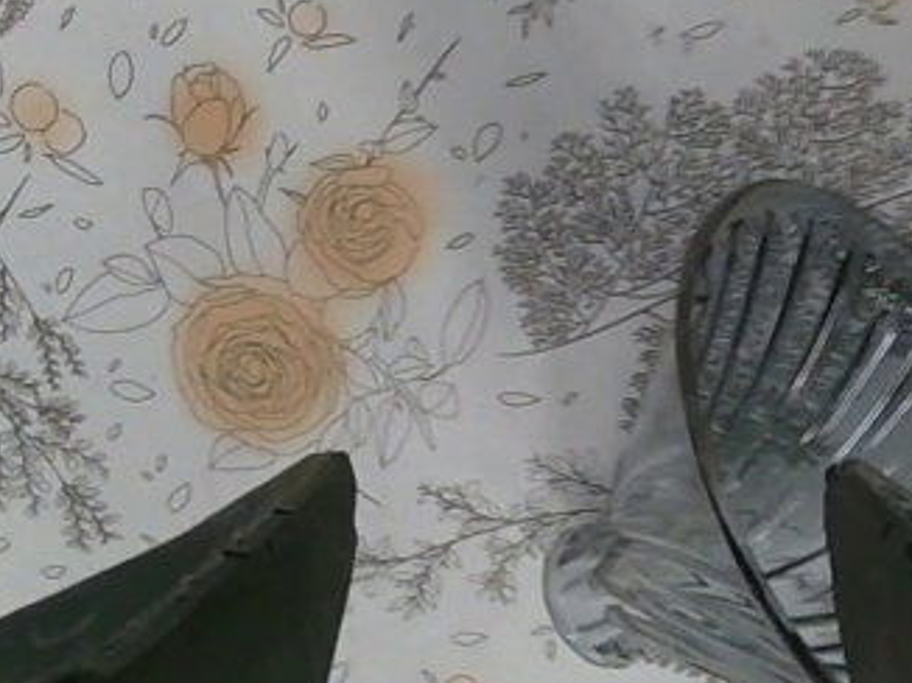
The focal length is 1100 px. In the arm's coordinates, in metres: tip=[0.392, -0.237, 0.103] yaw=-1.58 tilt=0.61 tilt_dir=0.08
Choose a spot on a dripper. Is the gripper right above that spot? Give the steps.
Dripper: pixel (821, 410)
Spot straight below the gripper: (616, 314)
Offset right in the picture ≈ 0.044 m
Offset up in the picture ≈ -0.019 m
Picture right, in the arm's axes = (cos(yaw), sin(yaw)) = (cos(-1.58), sin(-1.58)) = (-0.009, -1.000)
Picture up, in the arm's axes = (-sin(yaw), cos(yaw)) = (1.000, -0.009)
Move = offset right × picture right + offset up × picture up = 0.044 × (-0.009, -1.000) + (-0.019) × (1.000, -0.009) = (-0.019, -0.044) m
New position = tip + move = (0.392, -0.237) + (-0.019, -0.044) = (0.373, -0.281) m
Distance to move = √((-0.019)² + (-0.044)²) = 0.048 m
Lined up (within 0.02 m)? 0.048 ≥ 0.02, so no
